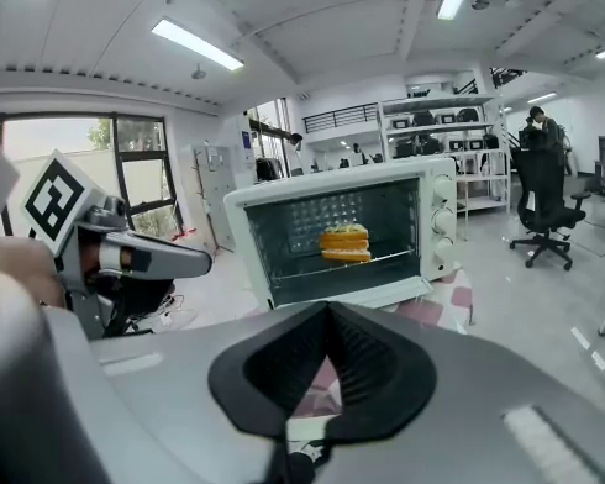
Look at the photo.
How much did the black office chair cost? The photo can't tell me that.
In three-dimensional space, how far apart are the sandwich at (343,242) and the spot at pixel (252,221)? Best guess: 0.18 metres.
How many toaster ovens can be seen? There is one toaster oven.
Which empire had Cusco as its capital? The Inca Empire.
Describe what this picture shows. A gripper points toward an open white toaster oven with layered food on its rack, in a bright workshop with shelves and an office chair.
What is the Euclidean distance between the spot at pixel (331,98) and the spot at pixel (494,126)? Straight line: 3.90 metres.
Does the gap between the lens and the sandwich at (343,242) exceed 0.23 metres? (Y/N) Y
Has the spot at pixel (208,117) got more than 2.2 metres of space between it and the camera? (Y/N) Y
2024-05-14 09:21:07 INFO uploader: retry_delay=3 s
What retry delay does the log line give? The retry delay is 3 s.
